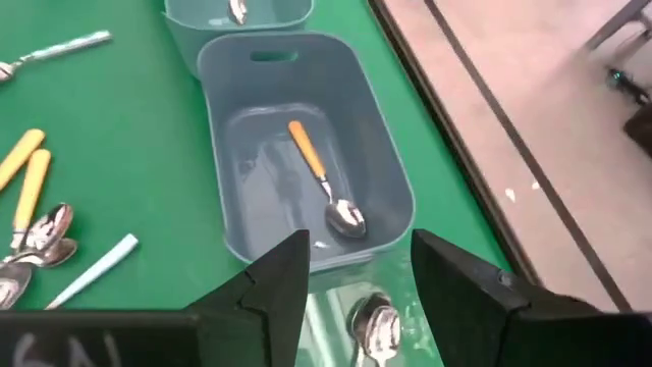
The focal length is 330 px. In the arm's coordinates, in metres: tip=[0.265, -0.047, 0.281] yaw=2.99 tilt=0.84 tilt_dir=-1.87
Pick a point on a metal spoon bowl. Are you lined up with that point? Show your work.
Metal spoon bowl: pixel (376, 327)
Going straight down, the gripper lands at: (292, 319)
Offset right in the image ≈ 0.087 m
Offset up in the image ≈ -0.009 m
Image right, in the arm's axes = (cos(yaw), sin(yaw)) = (cos(2.99), sin(2.99)) = (-0.989, 0.151)
Image up, in the arm's axes = (-sin(yaw), cos(yaw)) = (-0.151, -0.989)
Move = offset right × image right + offset up × image up = 0.087 × (-0.989, 0.151) + (-0.009) × (-0.151, -0.989) = (-0.085, 0.022) m
New position = tip + move = (0.265, -0.047) + (-0.085, 0.022) = (0.180, -0.025) m
Length of the move = √((-0.085)² + 0.022²) = 0.088 m
Lined up (within 0.02 m)? 0.088 ≥ 0.02, so no
